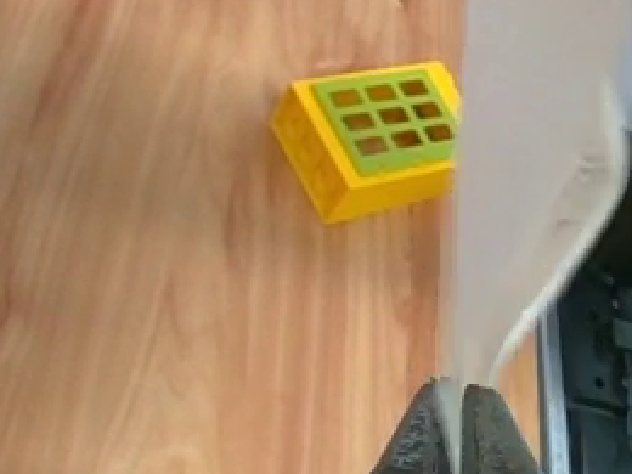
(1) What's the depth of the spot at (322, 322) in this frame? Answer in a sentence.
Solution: The camera is 488mm from the spot at (322, 322).
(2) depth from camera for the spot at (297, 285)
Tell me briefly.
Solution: Around 493mm.
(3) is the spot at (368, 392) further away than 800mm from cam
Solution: no
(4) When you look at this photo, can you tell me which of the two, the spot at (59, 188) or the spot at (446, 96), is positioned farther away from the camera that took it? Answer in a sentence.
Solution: The spot at (446, 96) is the more distant one.
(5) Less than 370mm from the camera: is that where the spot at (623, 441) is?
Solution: no
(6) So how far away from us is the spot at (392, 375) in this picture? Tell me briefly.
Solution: 486mm.
